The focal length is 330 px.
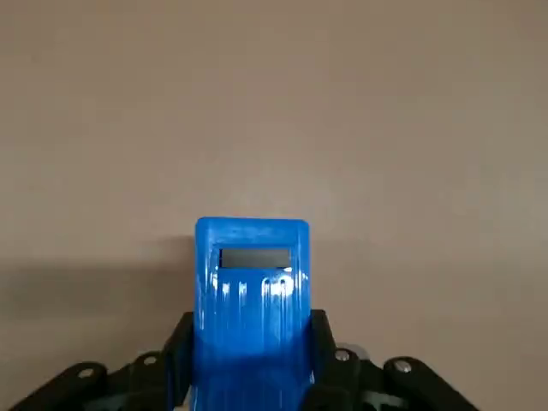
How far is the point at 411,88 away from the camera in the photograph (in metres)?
0.267

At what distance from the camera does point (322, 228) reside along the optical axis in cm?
24.1

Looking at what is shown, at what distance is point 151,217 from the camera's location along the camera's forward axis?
219mm

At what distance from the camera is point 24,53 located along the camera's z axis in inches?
8.41

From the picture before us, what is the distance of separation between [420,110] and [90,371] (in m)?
0.273

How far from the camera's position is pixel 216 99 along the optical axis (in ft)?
0.772

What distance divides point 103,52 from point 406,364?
25.1 centimetres

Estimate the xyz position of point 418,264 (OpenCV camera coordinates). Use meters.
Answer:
(0.110, 0.044, 0.253)

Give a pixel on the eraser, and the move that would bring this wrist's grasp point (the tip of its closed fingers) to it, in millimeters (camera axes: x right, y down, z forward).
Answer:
(250, 292), offset (-2, -19, -18)

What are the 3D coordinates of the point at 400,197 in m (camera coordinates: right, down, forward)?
(0.097, -0.007, 0.255)

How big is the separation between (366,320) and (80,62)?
0.875ft

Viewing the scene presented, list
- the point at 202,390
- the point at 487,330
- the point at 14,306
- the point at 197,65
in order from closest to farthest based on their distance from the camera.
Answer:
the point at 202,390
the point at 14,306
the point at 197,65
the point at 487,330

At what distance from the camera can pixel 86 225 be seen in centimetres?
21.1

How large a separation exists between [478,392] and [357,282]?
0.130 metres

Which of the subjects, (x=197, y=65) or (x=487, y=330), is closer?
(x=197, y=65)

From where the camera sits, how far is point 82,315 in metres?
0.205

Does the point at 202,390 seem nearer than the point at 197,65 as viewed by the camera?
Yes

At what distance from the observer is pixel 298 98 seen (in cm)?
24.7
